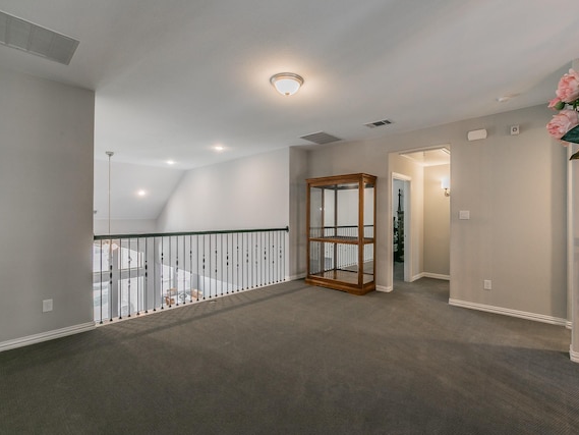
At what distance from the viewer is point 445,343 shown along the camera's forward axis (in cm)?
262

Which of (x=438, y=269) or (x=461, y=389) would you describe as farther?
(x=438, y=269)

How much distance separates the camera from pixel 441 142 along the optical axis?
3949mm

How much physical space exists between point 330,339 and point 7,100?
3.89 meters

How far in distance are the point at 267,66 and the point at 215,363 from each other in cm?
270

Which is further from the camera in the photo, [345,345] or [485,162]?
[485,162]

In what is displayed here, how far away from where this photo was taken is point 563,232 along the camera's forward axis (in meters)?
3.04

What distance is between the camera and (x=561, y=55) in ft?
7.33

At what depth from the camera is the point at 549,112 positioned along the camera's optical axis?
10.1 feet

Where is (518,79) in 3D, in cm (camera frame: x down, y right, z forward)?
(-139, 232, 262)

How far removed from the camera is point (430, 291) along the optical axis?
446cm

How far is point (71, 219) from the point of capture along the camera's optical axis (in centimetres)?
297

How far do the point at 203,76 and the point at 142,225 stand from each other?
327 inches

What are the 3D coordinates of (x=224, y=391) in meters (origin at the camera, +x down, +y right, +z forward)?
(1.25, -0.46, 1.96)

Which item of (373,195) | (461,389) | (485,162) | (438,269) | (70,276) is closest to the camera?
(461,389)

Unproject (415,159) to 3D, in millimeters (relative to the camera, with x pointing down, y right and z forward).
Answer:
(-1158, 2538, 5287)

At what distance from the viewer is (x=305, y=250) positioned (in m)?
5.54

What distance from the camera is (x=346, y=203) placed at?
4.95 meters

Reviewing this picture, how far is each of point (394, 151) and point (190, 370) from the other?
4144mm

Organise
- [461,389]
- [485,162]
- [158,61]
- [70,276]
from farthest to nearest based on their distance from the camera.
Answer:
[485,162] → [70,276] → [158,61] → [461,389]

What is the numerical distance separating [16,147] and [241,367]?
9.79ft

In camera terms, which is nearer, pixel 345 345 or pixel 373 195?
pixel 345 345

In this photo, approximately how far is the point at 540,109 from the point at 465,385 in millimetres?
3322
